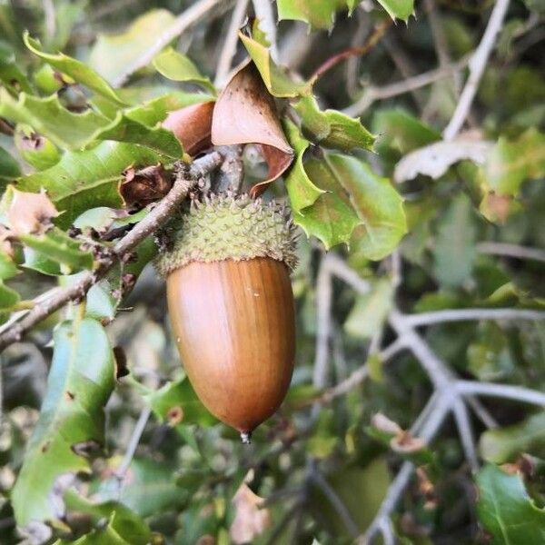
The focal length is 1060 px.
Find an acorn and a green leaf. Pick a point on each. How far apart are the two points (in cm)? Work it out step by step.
Acorn: pixel (232, 305), depth ≈ 13.9 cm
Green leaf: pixel (65, 417), depth ≈ 15.0 cm
Offset in the image plane ≈ 2.9 cm
Depth offset = 15.0 - 13.9 = 1.1 cm
Straight-line distance = √(offset in the image plane² + depth offset²) = √(2.9² + 1.1²) = 3.1 cm
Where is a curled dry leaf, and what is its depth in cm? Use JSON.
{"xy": [252, 122], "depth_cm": 13.6}
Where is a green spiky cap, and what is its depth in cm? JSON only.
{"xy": [229, 232], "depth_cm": 13.9}
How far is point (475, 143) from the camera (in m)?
0.189
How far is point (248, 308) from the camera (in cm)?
14.0
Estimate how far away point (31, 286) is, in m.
0.197
